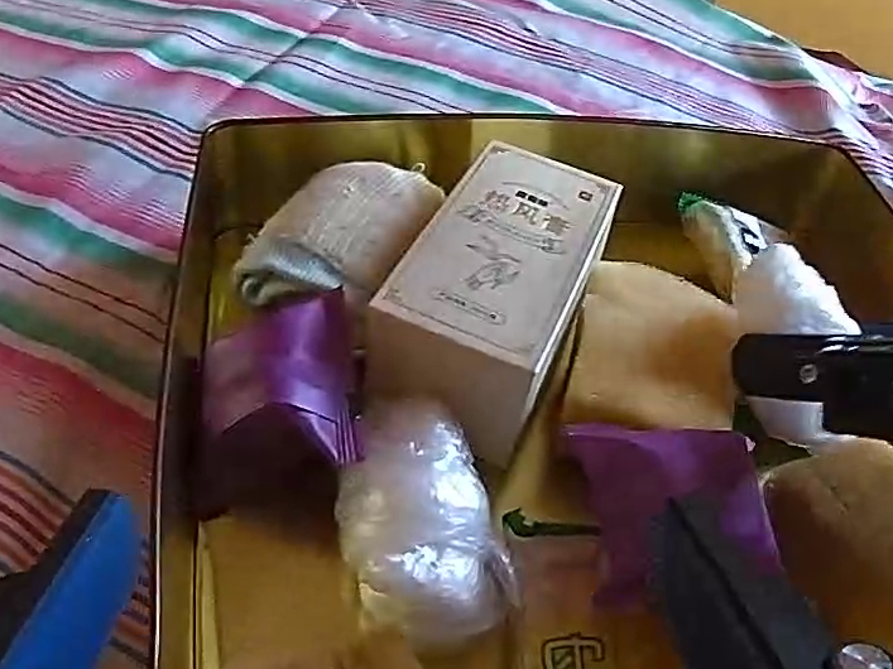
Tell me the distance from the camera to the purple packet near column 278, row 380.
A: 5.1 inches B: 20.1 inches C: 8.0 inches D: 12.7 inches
C: 8.0 inches
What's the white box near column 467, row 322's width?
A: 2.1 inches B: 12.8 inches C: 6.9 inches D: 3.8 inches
A: 2.1 inches
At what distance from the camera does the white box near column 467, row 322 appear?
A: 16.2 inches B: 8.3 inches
B: 8.3 inches
